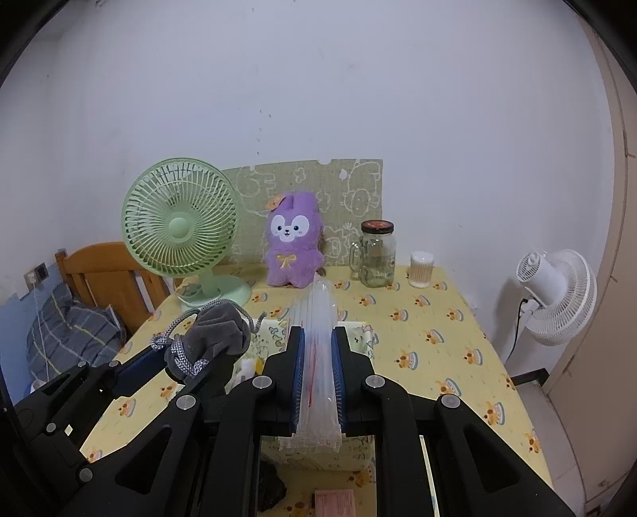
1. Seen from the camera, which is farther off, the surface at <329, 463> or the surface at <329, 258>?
the surface at <329, 258>
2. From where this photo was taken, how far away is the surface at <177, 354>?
around 12.0 cm
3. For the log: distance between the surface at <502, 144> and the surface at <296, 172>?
around 58.0 cm
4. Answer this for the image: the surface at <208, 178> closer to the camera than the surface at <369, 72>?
yes
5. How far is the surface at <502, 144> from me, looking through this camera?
around 46.0 cm
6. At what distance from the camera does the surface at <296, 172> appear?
around 56.6 cm
